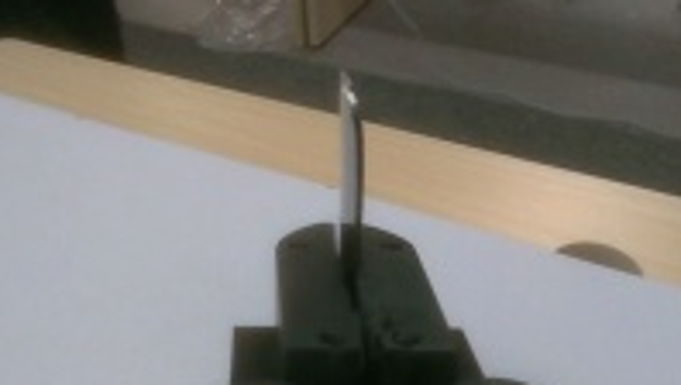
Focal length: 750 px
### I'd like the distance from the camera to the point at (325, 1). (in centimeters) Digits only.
197.4

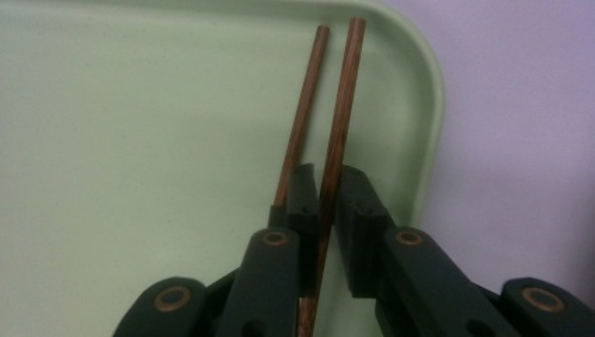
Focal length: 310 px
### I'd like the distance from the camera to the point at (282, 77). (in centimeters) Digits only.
11.0

